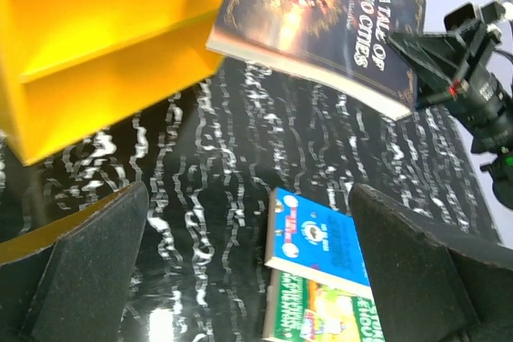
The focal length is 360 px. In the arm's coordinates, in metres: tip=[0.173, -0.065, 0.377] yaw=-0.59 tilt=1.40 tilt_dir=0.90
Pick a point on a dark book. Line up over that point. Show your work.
Dark book: at (303, 15)
Going straight down, the gripper lands at: (132, 294)
Error right in the picture ≈ 0.078 m
Error up in the picture ≈ 0.216 m
Picture right, in the arm's axes = (cos(yaw), sin(yaw)) = (cos(-0.59), sin(-0.59)) = (0.831, -0.556)
Picture up, in the arm's axes = (-sin(yaw), cos(yaw)) = (0.556, 0.831)
Move = error right × picture right + error up × picture up = 0.078 × (0.831, -0.556) + 0.216 × (0.556, 0.831) = (0.185, 0.136) m
Goal = tip + move = (0.173, -0.065) + (0.185, 0.136) = (0.358, 0.071) m
Distance to move = √(0.185² + 0.136²) = 0.230 m
Already lined up (within 0.02 m)? 0.230 ≥ 0.02, so no
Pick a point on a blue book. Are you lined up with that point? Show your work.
Blue book: at (313, 245)
Going straight down, the gripper lands at: (132, 294)
Error right in the picture ≈ 0.247 m
Error up in the picture ≈ 0.079 m
Picture right, in the arm's axes = (cos(yaw), sin(yaw)) = (cos(-0.59), sin(-0.59)) = (0.831, -0.556)
Picture up, in the arm's axes = (-sin(yaw), cos(yaw)) = (0.556, 0.831)
Move = error right × picture right + error up × picture up = 0.247 × (0.831, -0.556) + 0.079 × (0.556, 0.831) = (0.249, -0.072) m
Goal = tip + move = (0.173, -0.065) + (0.249, -0.072) = (0.422, -0.137) m
Distance to move = √(0.249² + (-0.072)²) = 0.259 m
Lined up (within 0.02 m)? 0.259 ≥ 0.02, so no
